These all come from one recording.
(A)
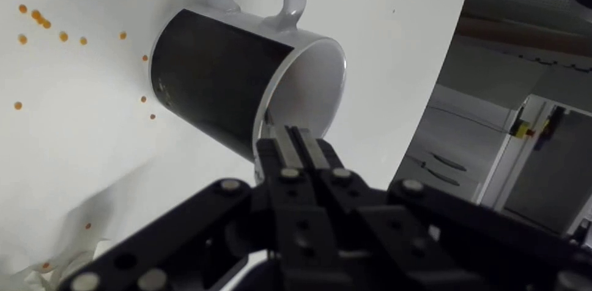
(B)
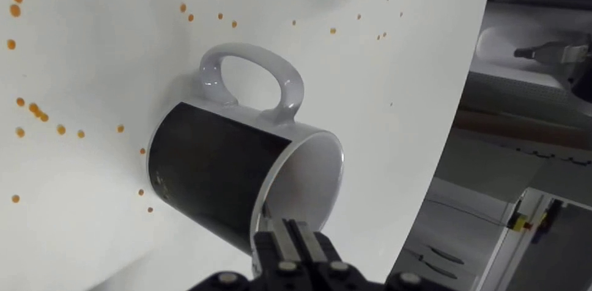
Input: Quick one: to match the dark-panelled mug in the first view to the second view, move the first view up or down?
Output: down
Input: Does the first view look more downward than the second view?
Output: yes
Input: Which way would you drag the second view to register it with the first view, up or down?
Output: up
